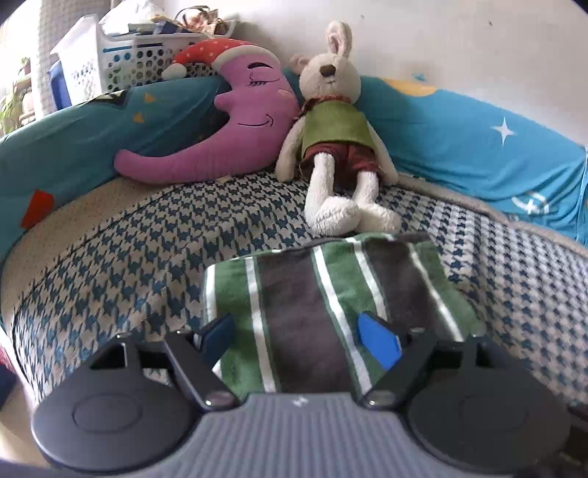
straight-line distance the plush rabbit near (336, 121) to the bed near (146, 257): 28.8 cm.
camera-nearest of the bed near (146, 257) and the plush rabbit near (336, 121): The bed.
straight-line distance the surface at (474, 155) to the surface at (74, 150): 57.2 cm.
